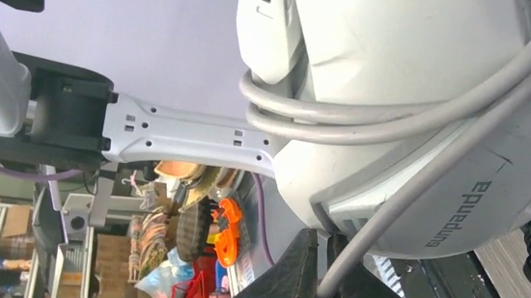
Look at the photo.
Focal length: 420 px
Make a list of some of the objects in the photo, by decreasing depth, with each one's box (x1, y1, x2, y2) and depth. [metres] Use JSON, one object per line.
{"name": "cardboard box", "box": [60, 272, 83, 288], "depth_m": 3.467}
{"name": "cardboard box", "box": [0, 204, 32, 238], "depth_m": 3.302}
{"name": "orange plastic tool", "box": [213, 198, 242, 268], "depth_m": 0.915}

